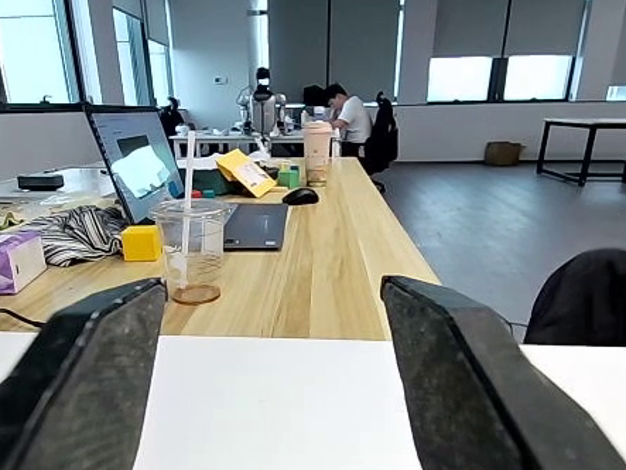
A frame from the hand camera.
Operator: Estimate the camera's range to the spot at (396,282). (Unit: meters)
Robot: Depth: 0.098 meters.
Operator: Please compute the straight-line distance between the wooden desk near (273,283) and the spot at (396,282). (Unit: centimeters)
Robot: Best guess: 53.9 centimeters.
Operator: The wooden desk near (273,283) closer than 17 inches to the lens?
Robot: No.
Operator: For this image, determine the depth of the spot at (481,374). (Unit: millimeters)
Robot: 62 millimeters, roughly.
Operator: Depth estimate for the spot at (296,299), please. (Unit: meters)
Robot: Roughly 0.581 meters.
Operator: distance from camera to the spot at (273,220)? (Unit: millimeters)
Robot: Approximately 992 millimeters.
